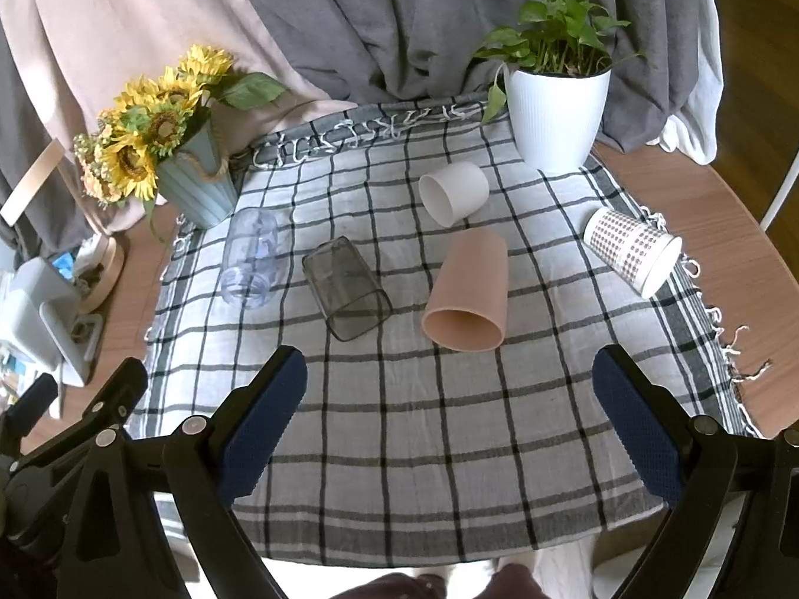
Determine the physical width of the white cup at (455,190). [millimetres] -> Approximately 85 millimetres.
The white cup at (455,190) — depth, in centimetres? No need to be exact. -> Depth: 41 centimetres.
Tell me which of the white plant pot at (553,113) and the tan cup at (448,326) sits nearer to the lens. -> The tan cup is in front.
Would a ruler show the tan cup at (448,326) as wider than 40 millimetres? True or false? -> True
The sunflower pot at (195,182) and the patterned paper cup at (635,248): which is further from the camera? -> My answer is the sunflower pot.
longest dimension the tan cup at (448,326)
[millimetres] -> around 121 millimetres
